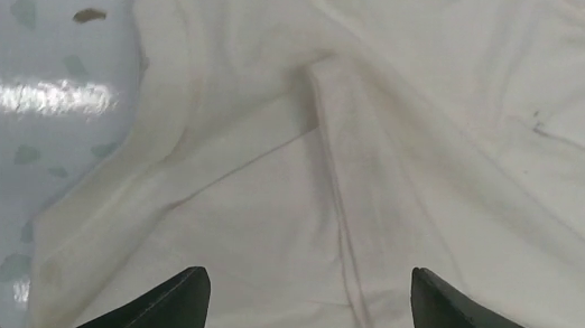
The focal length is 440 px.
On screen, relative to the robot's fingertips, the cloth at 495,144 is higher.
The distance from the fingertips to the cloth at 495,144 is 7.9 inches.
